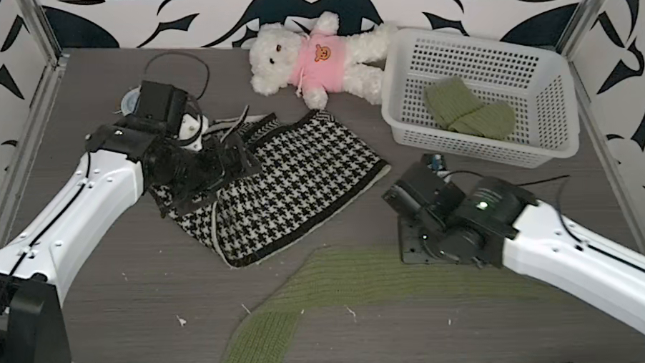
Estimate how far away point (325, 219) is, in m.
0.954
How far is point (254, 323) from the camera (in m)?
0.843
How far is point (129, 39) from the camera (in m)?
1.240
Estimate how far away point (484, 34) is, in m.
1.239
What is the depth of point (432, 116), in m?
1.093
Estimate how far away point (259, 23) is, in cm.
120.3
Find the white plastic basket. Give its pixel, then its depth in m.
(417, 62), 1.158 m
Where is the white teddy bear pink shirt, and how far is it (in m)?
(320, 61), 1.094 m
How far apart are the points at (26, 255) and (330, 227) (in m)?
0.586
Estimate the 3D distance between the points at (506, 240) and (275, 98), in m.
0.659
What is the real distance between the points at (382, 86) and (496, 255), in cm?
53.0
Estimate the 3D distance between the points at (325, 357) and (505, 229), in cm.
41.6
